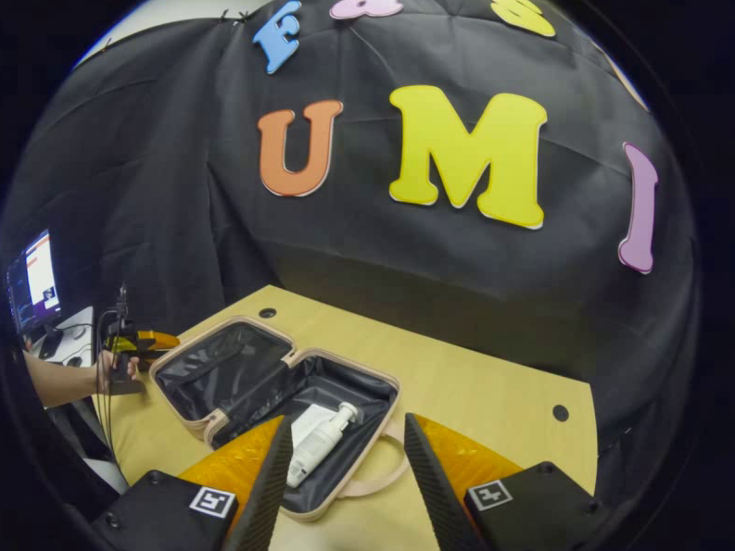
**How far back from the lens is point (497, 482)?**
6.6 cm

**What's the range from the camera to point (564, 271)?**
58.4 cm

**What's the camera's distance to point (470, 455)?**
9.4 cm

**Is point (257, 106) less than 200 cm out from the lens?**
yes

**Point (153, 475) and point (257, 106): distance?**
96.4 cm

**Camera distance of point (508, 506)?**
5.4 cm

